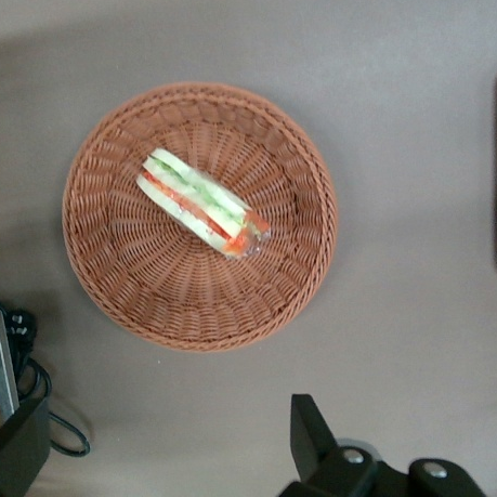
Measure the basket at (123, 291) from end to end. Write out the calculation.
True span: about 29.1 cm
Opposite edges: (69, 178), (331, 255)
Span in pixels = sqrt((331 - 69)^2 + (255 - 178)^2) = 273 px
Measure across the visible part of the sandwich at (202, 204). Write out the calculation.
True span: about 5.2 cm
Opposite edges: (186, 227), (217, 184)
Span in pixels = sqrt((217 - 186)^2 + (227 - 184)^2) = 53 px
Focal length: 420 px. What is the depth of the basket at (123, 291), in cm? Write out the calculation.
Distance = focal length * true span / span in pixels = 420 * 29.1 / 273 = 44.8 cm
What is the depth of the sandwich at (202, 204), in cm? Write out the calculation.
Distance = focal length * true span / span in pixels = 420 * 5.2 / 53 = 41.2 cm
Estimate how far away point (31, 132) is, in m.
0.481
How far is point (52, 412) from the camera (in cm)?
57.0
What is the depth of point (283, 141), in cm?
44.0
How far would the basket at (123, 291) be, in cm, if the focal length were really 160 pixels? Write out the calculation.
Distance = focal length * true span / span in pixels = 160 * 29.1 / 273 = 17.1 cm
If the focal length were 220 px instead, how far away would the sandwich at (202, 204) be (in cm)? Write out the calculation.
Distance = focal length * true span / span in pixels = 220 * 5.2 / 53 = 21.6 cm
